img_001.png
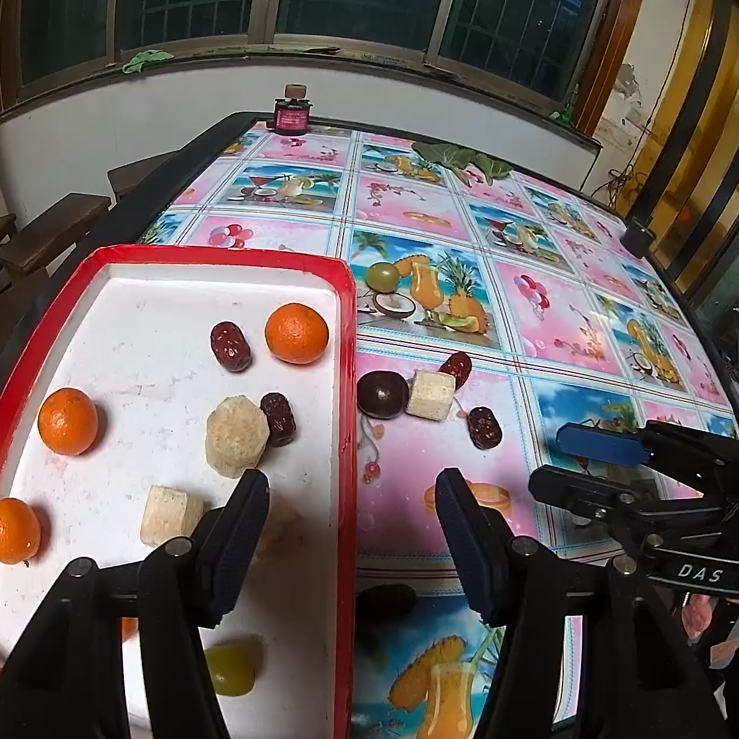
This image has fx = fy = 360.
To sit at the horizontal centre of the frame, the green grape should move right.
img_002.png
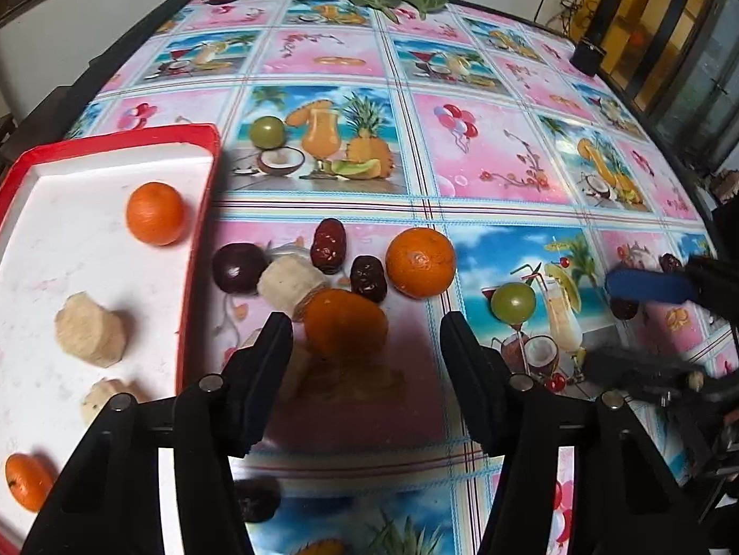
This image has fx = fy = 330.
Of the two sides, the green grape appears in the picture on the right.
